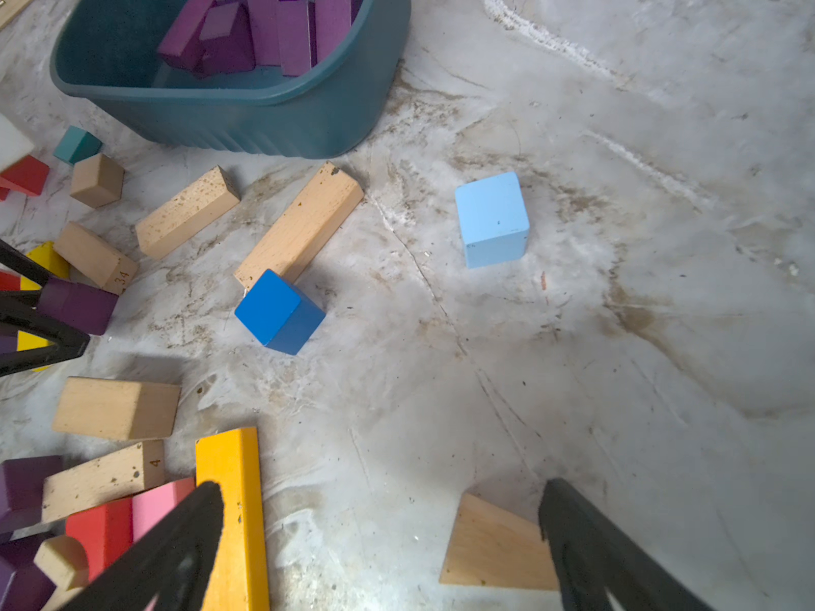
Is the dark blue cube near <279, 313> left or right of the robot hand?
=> left
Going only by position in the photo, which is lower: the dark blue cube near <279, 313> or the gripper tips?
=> the gripper tips
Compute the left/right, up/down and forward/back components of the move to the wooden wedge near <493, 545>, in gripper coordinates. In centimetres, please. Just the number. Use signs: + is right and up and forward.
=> (3.9, -4.1, 1.3)
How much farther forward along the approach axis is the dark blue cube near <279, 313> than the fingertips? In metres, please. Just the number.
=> 0.091
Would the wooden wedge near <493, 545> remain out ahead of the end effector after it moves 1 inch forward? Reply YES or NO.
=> NO
